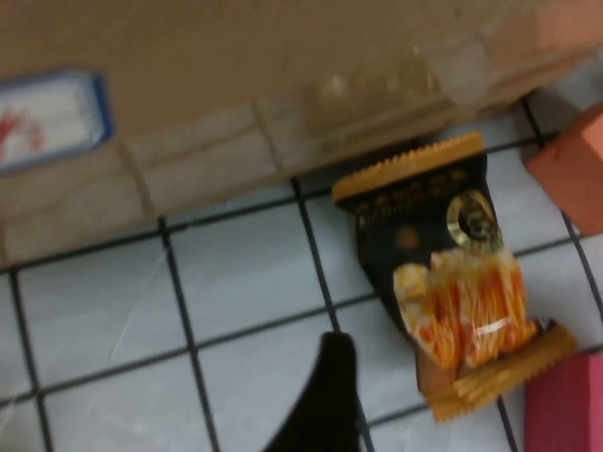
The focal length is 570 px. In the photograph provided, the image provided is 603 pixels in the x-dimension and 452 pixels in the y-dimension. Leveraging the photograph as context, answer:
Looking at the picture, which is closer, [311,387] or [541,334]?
[311,387]

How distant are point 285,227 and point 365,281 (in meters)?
0.04

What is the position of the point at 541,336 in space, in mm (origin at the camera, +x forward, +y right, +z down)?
(196, 83, 35)

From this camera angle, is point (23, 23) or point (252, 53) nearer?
point (23, 23)

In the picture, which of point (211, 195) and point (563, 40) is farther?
point (211, 195)

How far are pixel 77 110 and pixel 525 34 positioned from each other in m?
0.10

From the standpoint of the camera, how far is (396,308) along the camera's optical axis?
203 millimetres

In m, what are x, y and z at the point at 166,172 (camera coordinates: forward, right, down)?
(0.138, -0.032, -0.015)

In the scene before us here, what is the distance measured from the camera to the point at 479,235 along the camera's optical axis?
0.643 feet

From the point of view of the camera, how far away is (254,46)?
9.2 centimetres

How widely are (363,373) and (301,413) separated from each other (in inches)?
4.99

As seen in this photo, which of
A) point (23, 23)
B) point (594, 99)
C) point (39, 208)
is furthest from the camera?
point (594, 99)

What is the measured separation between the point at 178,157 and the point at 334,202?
3.66 inches

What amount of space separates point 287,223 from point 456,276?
2.47 inches

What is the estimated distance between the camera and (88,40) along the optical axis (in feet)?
0.25

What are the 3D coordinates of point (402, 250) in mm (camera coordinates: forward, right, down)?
(199, 37, 6)

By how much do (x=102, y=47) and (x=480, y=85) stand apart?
11.7cm

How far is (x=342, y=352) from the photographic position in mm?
100

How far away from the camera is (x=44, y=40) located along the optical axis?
0.237 feet

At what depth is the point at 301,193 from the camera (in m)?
0.21

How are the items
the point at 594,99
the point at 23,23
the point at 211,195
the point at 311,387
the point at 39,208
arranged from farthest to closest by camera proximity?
the point at 594,99 > the point at 211,195 > the point at 39,208 > the point at 311,387 > the point at 23,23

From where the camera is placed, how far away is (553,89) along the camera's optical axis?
0.24 meters

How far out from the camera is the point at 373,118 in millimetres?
156
